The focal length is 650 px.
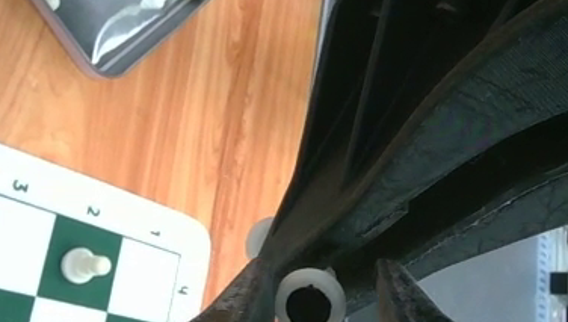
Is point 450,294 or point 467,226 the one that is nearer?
point 467,226

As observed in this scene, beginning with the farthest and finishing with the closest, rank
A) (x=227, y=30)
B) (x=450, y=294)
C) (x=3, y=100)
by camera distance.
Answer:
1. (x=450, y=294)
2. (x=227, y=30)
3. (x=3, y=100)

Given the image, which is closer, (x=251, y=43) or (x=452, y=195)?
(x=452, y=195)

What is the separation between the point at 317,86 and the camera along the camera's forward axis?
0.167 m

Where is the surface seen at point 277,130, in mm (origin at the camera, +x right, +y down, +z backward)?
(-4, -19, -425)

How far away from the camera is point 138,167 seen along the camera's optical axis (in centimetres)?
33.6

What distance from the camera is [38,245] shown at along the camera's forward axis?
28.8 centimetres

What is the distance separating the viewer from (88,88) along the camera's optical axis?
320 millimetres

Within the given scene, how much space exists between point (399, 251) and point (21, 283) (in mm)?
194

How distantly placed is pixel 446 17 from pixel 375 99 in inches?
0.92

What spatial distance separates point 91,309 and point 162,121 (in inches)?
4.07

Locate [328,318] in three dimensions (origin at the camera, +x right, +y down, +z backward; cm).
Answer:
(1.0, 3.4, -14.0)

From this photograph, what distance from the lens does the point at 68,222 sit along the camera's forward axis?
301 millimetres

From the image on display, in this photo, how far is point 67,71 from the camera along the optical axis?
12.26 inches

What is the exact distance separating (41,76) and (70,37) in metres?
0.022

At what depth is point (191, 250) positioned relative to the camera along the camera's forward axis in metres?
0.355

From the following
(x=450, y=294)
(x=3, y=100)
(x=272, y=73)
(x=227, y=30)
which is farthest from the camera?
(x=450, y=294)

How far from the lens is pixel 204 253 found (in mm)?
363

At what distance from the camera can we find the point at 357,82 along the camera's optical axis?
16.4cm

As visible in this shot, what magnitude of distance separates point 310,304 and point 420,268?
0.027m

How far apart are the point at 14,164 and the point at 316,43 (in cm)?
24.5

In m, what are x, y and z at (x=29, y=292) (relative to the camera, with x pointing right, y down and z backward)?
(-0.108, 0.056, -0.283)

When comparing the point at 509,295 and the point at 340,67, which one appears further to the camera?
the point at 509,295
